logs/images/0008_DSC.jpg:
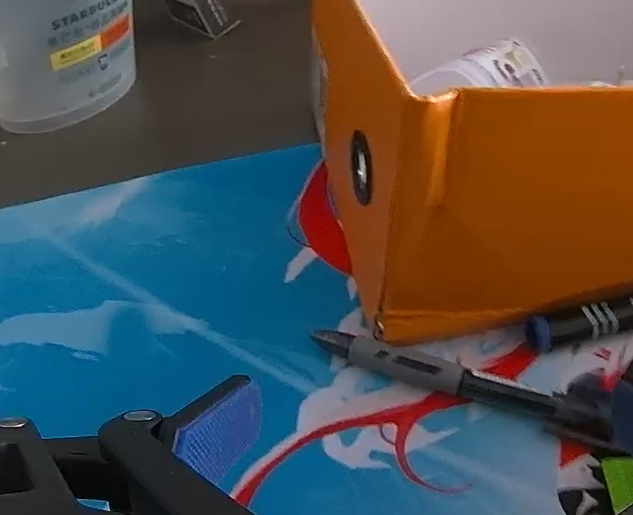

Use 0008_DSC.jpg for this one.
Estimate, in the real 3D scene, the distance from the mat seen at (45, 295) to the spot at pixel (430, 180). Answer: About 179 mm.
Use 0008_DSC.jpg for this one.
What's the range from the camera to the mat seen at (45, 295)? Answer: About 242 mm.
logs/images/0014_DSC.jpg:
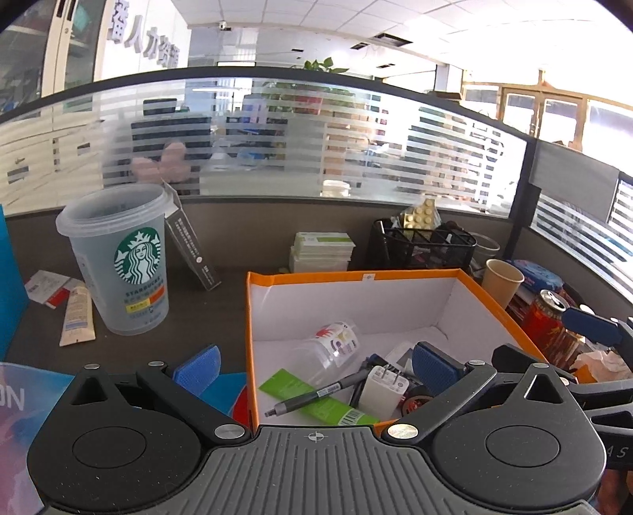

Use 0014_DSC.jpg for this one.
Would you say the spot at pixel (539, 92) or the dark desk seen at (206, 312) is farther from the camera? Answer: The spot at pixel (539, 92).
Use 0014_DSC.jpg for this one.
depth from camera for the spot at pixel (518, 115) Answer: About 3224 mm.
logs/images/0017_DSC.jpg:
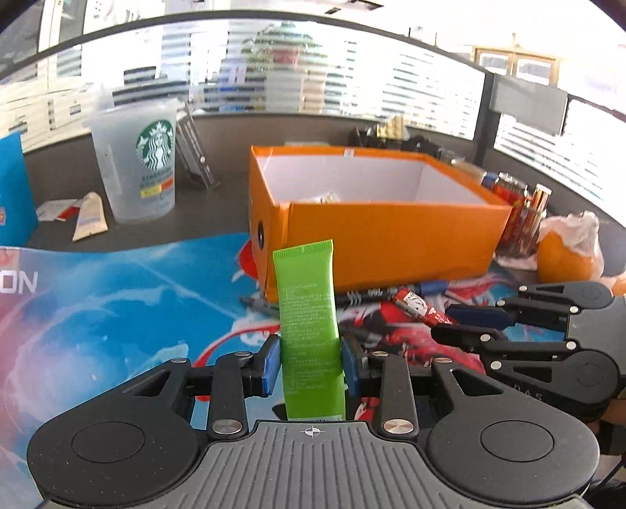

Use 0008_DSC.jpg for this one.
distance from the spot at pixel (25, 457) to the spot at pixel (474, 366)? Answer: About 161 mm.
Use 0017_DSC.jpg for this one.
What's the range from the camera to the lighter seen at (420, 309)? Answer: About 223 mm.
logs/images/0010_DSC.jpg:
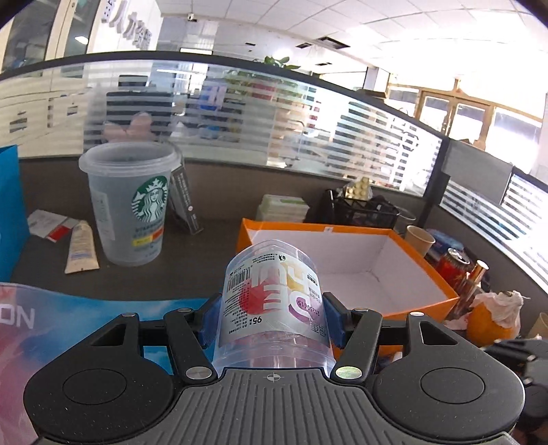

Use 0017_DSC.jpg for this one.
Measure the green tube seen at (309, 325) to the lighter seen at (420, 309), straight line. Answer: About 129 mm.
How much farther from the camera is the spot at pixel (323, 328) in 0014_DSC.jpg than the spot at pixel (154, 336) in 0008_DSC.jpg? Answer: 108 mm.
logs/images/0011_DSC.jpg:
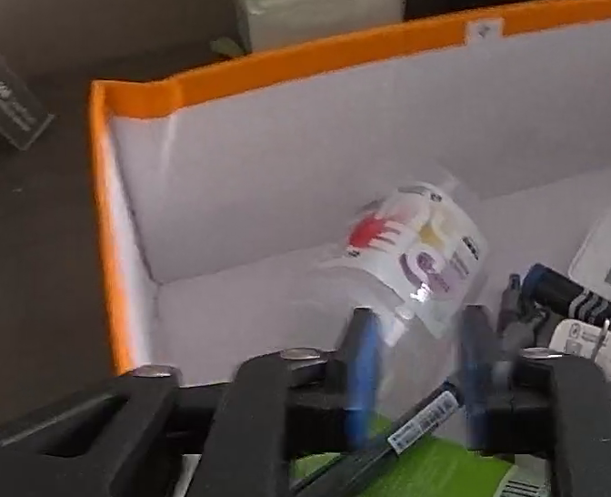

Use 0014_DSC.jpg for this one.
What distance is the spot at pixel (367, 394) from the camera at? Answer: About 272 mm.
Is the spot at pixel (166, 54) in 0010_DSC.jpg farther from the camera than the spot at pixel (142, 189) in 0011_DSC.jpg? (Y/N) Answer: Y.
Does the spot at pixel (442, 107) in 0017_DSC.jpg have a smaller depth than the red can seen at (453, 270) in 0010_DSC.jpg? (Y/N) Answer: N.
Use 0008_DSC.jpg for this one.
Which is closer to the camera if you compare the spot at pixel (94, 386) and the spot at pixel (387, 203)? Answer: The spot at pixel (387, 203).
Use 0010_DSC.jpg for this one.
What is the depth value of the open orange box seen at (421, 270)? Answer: About 374 mm.
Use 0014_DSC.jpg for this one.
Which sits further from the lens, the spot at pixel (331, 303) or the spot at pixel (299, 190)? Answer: The spot at pixel (299, 190).
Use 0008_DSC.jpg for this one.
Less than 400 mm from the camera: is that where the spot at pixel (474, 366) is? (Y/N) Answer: Y.
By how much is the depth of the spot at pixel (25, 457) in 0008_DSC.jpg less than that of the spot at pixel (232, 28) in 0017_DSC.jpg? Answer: 303 mm.
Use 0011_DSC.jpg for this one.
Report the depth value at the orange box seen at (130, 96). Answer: About 211 mm.
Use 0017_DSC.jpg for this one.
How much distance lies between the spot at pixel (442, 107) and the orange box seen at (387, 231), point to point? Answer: About 558 mm.
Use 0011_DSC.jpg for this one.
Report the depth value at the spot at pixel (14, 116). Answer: About 341 mm.
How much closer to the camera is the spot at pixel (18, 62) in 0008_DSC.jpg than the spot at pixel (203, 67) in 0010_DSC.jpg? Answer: 82 mm.
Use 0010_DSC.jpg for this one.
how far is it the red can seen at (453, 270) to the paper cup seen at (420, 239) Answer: About 116 mm.
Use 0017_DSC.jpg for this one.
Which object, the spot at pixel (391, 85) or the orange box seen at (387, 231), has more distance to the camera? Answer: The spot at pixel (391, 85).
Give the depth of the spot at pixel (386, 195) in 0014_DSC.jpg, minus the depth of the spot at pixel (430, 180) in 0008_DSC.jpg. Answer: 361 mm.
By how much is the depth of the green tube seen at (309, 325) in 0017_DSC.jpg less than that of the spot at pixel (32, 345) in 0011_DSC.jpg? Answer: 142 mm.
